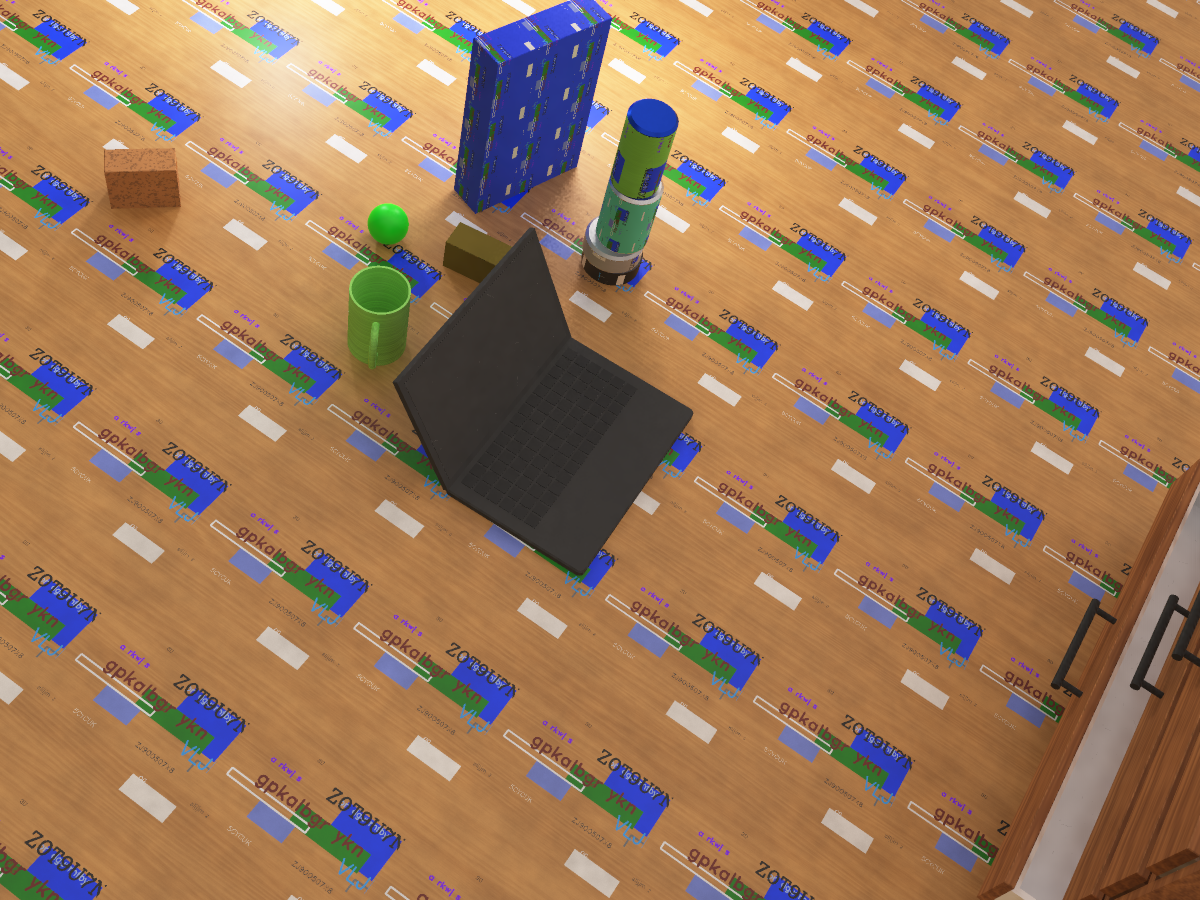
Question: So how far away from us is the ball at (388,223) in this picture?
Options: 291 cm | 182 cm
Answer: 182 cm

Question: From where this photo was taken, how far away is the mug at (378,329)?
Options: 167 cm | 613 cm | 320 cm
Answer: 167 cm

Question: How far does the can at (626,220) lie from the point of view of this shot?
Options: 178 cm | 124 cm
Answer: 178 cm

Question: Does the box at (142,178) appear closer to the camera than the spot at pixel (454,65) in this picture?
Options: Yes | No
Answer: Yes

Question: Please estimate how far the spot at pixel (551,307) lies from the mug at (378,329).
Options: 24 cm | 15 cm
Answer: 24 cm

